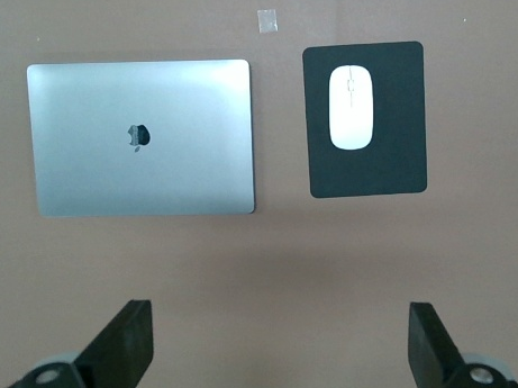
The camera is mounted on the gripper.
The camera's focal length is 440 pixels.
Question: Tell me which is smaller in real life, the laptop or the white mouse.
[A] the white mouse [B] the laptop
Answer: A

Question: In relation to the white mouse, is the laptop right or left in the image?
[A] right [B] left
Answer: B

